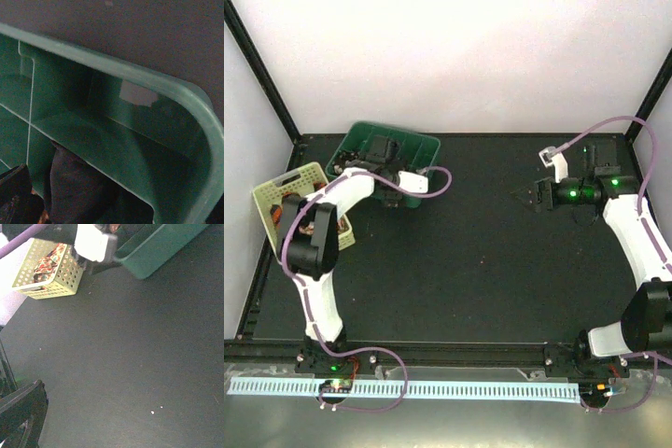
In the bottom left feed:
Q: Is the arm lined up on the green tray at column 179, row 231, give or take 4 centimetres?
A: No
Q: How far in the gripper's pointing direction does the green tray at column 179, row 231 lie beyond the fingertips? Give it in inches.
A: 14.2
